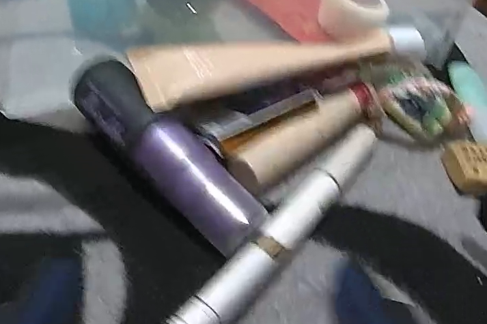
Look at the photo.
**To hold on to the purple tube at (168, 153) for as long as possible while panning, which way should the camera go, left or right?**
Left

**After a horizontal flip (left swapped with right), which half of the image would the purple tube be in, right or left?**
Right

